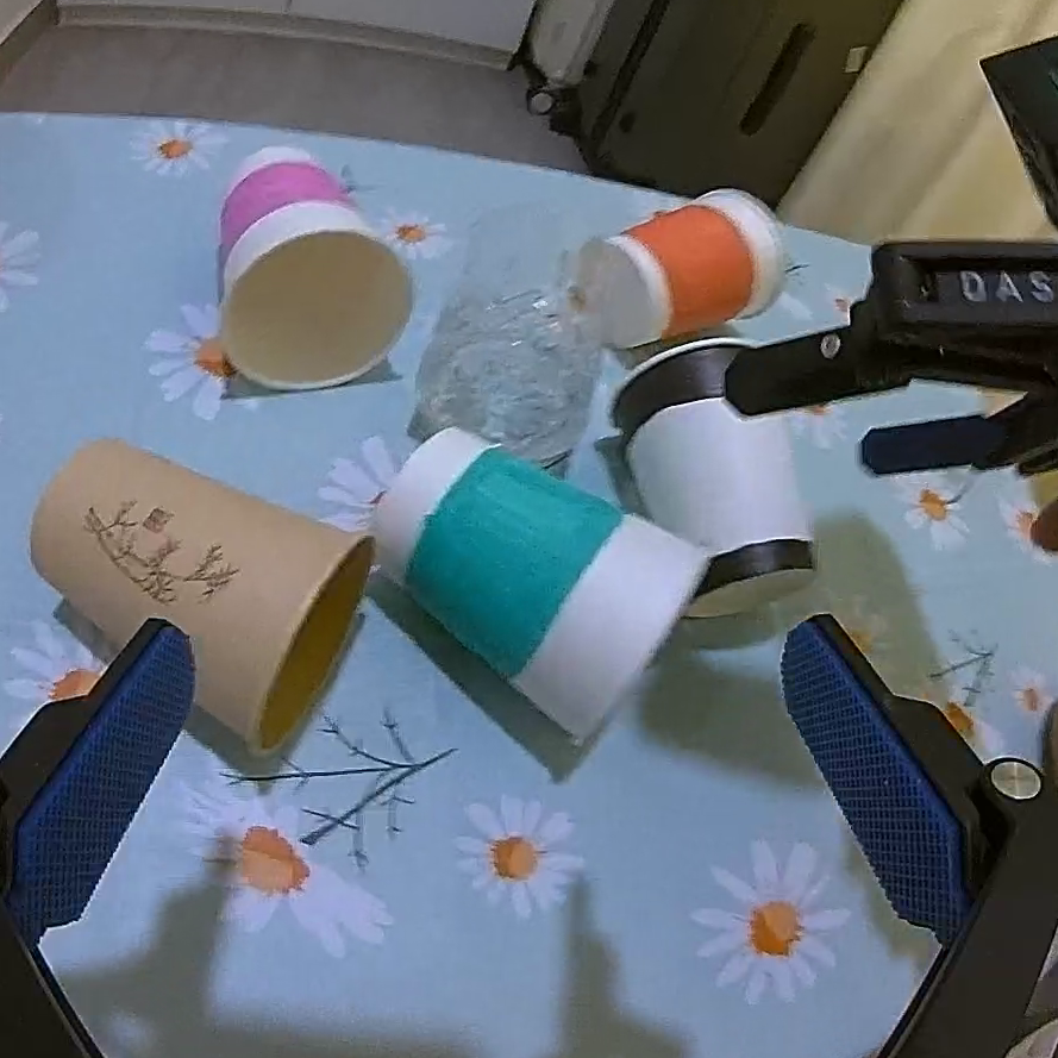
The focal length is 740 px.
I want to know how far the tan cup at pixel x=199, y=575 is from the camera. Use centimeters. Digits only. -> 16.8
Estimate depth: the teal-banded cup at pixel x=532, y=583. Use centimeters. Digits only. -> 20.1
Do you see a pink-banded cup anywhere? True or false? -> True
